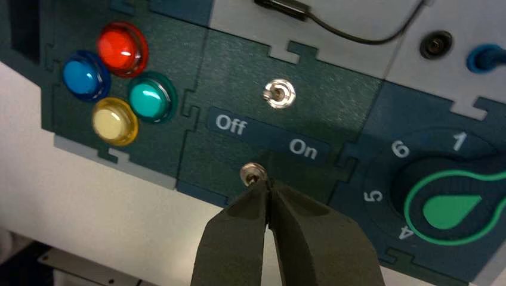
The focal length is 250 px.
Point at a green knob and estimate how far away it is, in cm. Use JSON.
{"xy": [456, 205], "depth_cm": 12.5}
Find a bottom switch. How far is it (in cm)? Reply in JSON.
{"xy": [253, 173], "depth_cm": 16.1}
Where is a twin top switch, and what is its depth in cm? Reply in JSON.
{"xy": [278, 93], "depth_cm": 14.6}
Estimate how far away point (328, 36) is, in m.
0.13
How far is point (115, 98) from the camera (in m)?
0.17
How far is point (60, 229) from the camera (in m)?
0.34
